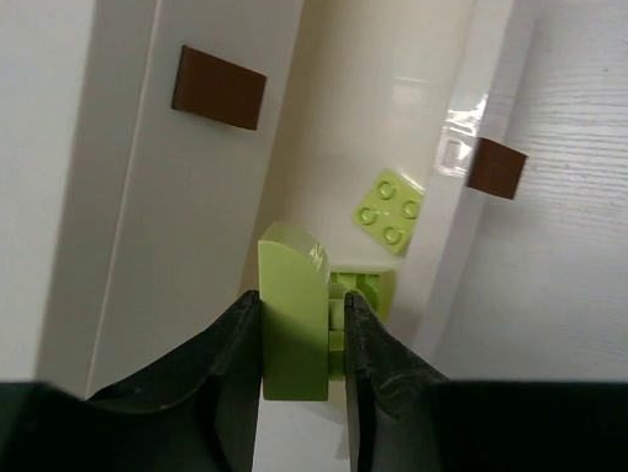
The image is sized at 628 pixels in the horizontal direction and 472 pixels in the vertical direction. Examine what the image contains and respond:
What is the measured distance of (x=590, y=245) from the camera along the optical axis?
291 mm

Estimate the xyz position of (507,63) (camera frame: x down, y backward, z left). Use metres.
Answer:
(-0.067, -0.188, -0.076)

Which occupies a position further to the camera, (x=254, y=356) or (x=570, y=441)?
(x=254, y=356)

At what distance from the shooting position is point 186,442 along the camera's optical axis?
6.4 centimetres

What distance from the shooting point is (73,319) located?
5.87 inches

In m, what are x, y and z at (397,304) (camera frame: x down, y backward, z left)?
(0.028, -0.194, -0.034)

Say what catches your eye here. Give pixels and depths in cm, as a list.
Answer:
- yellow-green brick (291,300): 13.7 cm
- open drawer (369,96): 26.3 cm

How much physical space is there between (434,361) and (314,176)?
0.159 meters

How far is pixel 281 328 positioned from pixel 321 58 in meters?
0.184

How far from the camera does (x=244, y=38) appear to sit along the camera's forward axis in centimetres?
18.3

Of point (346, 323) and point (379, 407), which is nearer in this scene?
point (379, 407)

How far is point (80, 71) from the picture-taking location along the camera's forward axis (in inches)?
5.17

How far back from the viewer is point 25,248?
14.2 cm

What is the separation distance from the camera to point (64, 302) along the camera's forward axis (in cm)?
14.4

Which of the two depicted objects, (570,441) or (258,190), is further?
(258,190)

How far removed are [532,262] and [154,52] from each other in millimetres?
256

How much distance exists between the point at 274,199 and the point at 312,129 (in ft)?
0.152

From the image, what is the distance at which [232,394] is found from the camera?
9.1 centimetres
